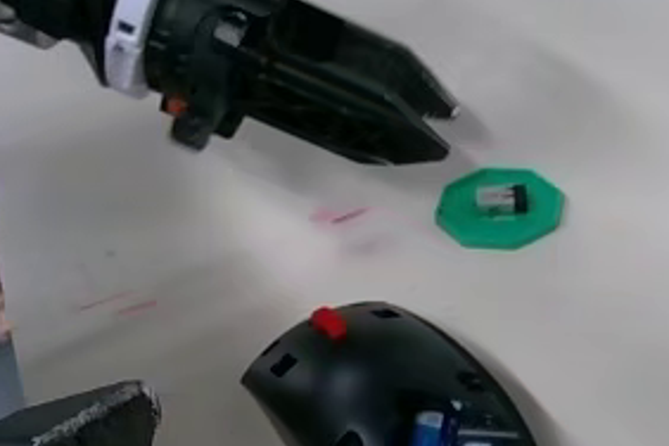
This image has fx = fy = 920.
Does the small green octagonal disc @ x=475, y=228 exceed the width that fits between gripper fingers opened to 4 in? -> No.
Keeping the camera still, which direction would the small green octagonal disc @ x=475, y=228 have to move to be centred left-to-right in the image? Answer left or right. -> Left.
